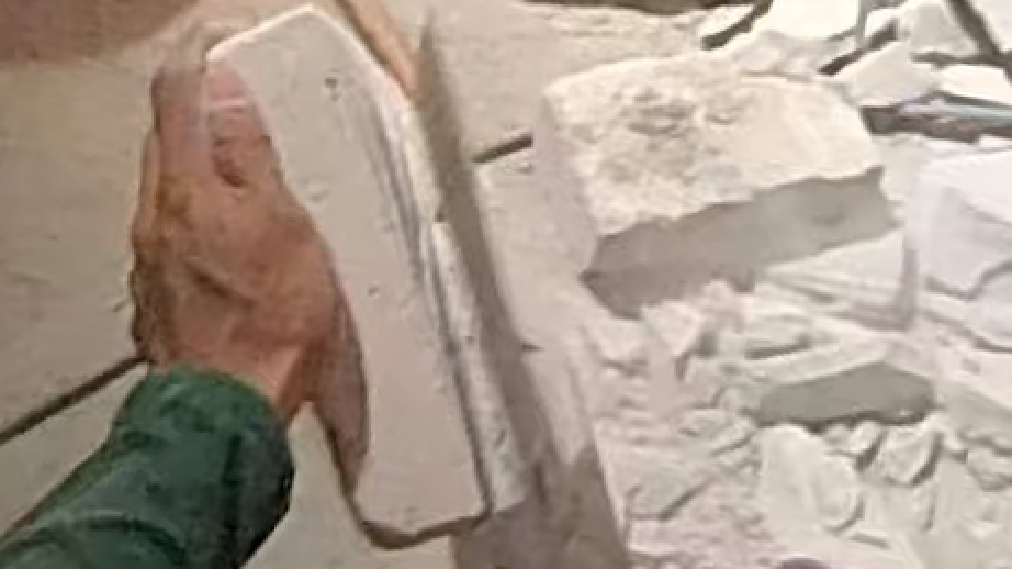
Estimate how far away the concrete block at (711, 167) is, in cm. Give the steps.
Edges: (539, 183), (883, 183)
True size ≈ 22.5 cm
Size in pixels = 883 − 539 = 344 px
Focal length ≈ 1660 px
Depth = focal length × true size ÷ size in pixels = 1660 × 22.5 ÷ 344 = 108.6 cm
